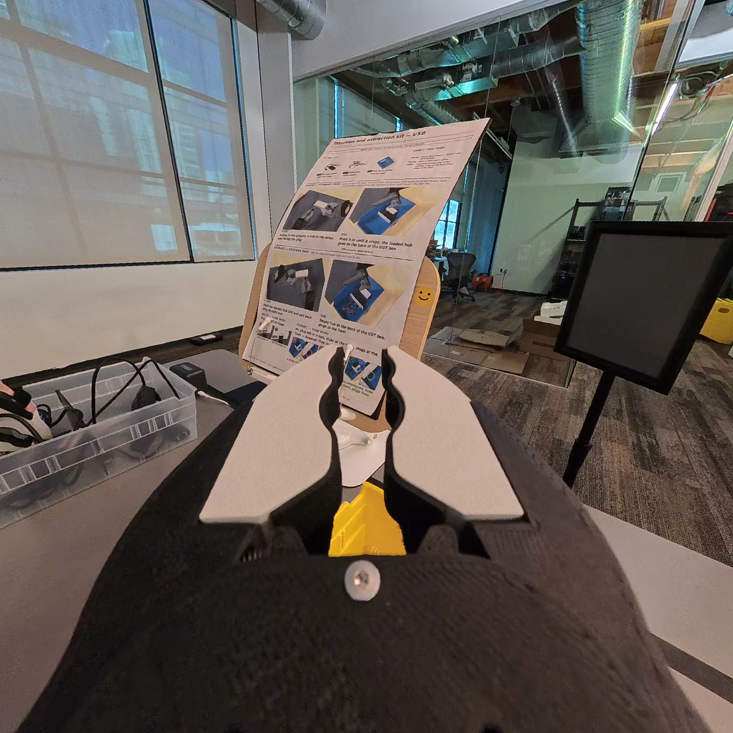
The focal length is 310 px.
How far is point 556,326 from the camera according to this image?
2918 mm

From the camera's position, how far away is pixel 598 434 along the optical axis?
6.166ft

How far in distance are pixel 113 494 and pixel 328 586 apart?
546 millimetres

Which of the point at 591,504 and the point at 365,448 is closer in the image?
the point at 365,448

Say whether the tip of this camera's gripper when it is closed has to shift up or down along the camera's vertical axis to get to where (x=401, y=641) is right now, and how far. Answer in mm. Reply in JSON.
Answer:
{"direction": "down", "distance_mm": 46}

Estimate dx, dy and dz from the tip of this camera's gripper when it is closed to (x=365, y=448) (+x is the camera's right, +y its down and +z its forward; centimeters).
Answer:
(0.0, 15.3, 40.5)

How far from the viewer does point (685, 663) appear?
0.291 meters

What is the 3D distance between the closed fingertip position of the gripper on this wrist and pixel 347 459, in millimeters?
414

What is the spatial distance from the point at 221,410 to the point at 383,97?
533.4 centimetres

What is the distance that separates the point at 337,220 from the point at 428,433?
1.457 ft

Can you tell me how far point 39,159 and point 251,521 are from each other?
3.245 meters

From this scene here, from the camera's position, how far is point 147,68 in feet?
7.785

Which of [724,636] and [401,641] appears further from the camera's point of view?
[724,636]

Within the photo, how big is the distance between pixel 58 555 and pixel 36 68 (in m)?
3.149

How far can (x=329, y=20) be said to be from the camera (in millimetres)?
2568

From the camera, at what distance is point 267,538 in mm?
62

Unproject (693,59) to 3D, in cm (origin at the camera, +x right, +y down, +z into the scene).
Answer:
(250.0, -234.6, 234.9)

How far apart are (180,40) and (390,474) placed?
3888 millimetres

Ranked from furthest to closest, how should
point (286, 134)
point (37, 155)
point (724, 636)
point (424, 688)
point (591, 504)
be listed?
point (286, 134) > point (37, 155) > point (591, 504) > point (724, 636) > point (424, 688)

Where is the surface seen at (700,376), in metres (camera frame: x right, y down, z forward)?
(3.057, 0.089, 2.816)

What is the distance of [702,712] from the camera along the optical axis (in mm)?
260

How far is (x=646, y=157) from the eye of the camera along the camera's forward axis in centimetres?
447.9

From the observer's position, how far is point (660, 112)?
11.295 feet

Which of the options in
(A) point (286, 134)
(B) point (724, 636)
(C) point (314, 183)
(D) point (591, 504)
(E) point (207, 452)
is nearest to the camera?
(E) point (207, 452)

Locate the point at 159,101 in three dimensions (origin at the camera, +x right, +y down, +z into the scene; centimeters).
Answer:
(-167.0, -213.4, 247.6)

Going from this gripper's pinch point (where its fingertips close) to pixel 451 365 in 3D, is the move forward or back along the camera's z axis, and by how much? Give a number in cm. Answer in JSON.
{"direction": "forward", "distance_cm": 265.9}
